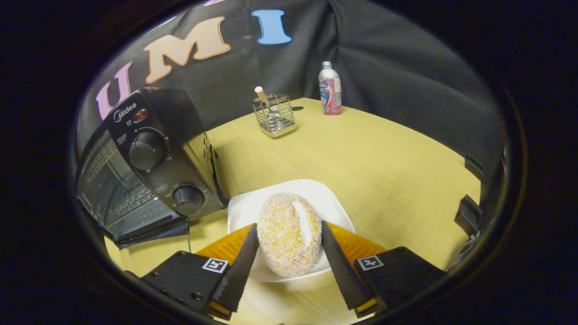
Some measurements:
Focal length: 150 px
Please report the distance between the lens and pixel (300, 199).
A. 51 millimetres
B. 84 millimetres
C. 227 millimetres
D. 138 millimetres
D. 138 millimetres

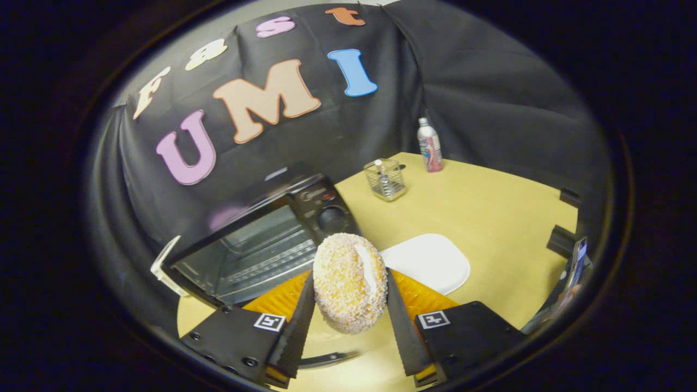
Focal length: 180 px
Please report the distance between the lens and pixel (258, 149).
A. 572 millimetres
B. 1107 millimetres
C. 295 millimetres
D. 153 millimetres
A. 572 millimetres

